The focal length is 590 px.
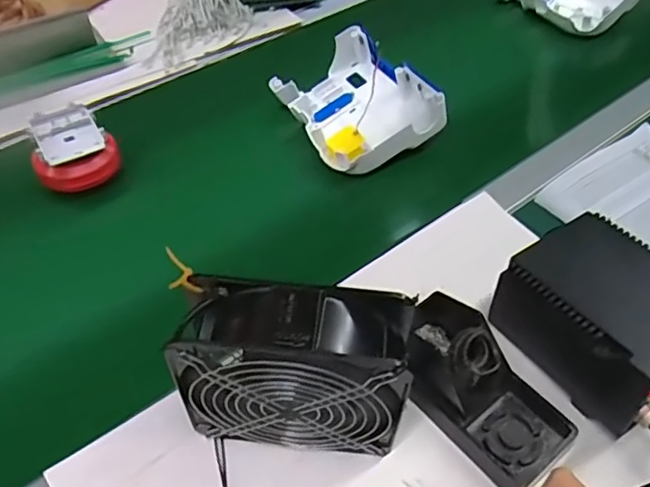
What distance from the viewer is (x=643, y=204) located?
2.019 feet

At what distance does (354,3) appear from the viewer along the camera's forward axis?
92.1 cm

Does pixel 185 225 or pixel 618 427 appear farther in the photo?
pixel 185 225

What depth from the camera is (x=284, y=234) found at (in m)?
0.838

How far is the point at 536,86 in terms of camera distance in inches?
40.14

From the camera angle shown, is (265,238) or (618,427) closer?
(618,427)

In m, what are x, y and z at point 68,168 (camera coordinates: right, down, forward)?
(-0.268, -0.078, 0.613)

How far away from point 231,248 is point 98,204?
0.184 m

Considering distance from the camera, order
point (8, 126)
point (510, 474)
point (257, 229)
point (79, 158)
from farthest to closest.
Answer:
1. point (257, 229)
2. point (8, 126)
3. point (79, 158)
4. point (510, 474)

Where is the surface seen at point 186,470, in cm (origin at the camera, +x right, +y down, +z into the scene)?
(-10.4, 17.2, 44.4)

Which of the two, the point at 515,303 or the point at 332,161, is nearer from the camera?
the point at 515,303

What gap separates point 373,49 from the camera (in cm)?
71.8

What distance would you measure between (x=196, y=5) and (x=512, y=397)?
684 mm

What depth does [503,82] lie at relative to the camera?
1051mm

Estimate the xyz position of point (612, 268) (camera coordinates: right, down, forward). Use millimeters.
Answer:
(247, 22, 505)

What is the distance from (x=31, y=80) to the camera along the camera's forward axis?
2.449ft

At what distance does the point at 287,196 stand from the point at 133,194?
0.210 meters

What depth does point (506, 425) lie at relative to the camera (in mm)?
460

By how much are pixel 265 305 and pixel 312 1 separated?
669mm

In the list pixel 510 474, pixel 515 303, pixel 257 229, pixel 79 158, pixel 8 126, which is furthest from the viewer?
pixel 257 229

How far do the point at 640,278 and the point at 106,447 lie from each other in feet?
1.476

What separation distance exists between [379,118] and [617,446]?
41.4 cm

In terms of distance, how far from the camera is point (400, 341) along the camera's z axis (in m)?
0.398
